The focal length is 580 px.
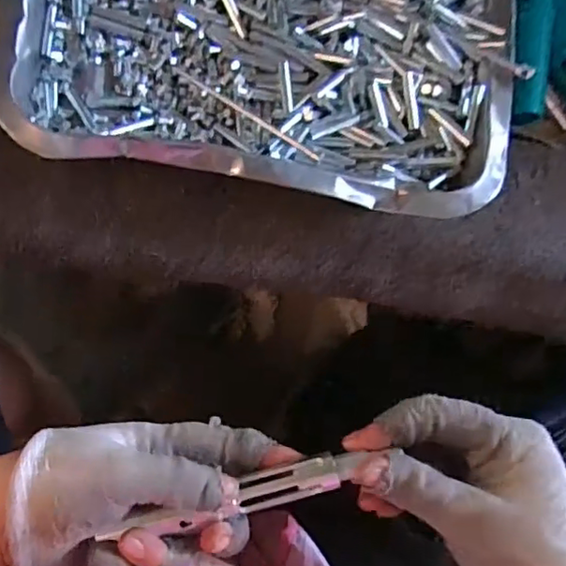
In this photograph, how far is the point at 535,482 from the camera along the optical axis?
0.867 ft

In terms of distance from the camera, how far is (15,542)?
0.23m

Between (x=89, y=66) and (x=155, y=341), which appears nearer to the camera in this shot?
(x=89, y=66)

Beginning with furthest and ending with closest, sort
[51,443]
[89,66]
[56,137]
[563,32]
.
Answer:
[563,32] → [89,66] → [56,137] → [51,443]

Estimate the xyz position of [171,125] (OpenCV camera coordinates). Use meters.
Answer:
(-0.060, -0.080, 0.307)

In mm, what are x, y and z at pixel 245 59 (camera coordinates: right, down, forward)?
(-23, -113, 320)

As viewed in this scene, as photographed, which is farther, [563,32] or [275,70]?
[563,32]

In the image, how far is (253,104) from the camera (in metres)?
0.32

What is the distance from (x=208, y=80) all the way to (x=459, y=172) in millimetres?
137

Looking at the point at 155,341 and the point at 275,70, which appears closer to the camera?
the point at 275,70

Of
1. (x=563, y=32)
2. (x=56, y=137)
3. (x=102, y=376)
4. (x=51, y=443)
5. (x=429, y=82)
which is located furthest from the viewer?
(x=102, y=376)

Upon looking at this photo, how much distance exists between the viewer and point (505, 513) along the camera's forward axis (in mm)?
258

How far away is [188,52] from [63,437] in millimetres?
208

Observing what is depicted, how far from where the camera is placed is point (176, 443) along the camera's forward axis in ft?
0.89

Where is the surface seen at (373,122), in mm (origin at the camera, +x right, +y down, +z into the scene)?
(43, -80, 328)

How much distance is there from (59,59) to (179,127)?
0.07 metres

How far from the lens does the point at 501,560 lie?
25.8 cm

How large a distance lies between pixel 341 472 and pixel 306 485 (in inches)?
0.68

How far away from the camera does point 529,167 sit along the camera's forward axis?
36.6 cm

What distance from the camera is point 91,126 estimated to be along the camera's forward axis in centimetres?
28.5

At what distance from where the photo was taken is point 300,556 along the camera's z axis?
425 millimetres

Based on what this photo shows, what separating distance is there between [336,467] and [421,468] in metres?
0.04
